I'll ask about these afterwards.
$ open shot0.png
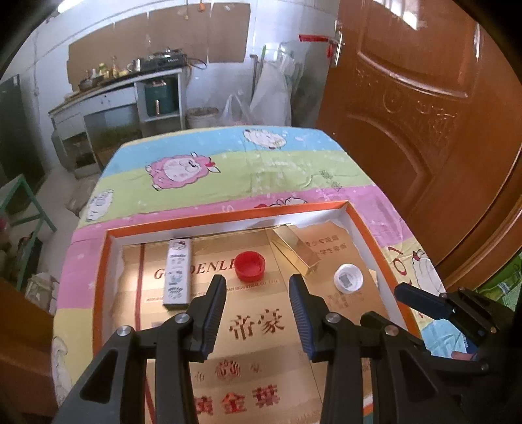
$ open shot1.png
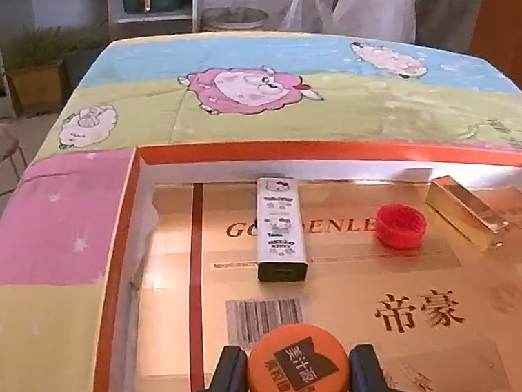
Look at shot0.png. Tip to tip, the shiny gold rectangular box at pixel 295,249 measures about 6.3 centimeters.
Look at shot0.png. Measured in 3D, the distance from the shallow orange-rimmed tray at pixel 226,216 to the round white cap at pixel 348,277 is 14.4 centimeters.
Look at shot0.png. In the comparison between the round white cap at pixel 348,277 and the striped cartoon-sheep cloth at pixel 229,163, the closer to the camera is the round white cap.
